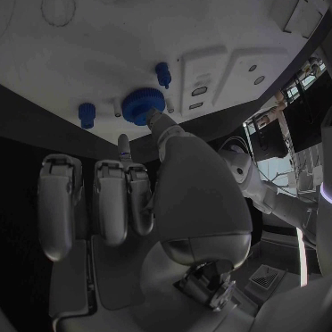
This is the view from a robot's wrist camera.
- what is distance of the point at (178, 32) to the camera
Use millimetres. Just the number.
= 74
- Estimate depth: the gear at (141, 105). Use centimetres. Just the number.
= 13.5
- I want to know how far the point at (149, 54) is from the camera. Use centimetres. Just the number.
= 8.8
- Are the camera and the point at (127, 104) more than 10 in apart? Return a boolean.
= False
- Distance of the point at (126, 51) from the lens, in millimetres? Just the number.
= 77
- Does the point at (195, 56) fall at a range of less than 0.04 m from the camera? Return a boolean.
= False
